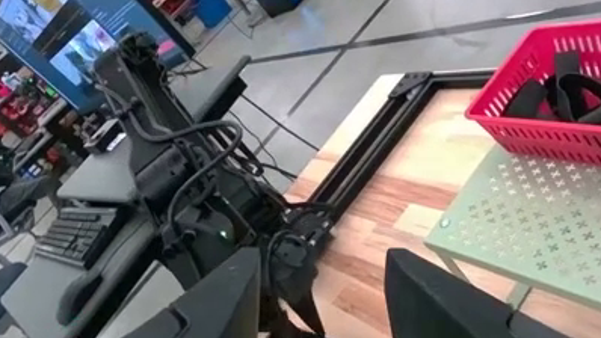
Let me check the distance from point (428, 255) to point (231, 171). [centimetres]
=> About 27.0 centimetres.
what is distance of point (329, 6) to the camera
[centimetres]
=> About 449.1 centimetres.
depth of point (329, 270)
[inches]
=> About 27.1 inches.
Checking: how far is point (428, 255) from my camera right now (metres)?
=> About 0.597 metres.
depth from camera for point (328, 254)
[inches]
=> About 28.2 inches.
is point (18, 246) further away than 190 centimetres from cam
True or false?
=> True.
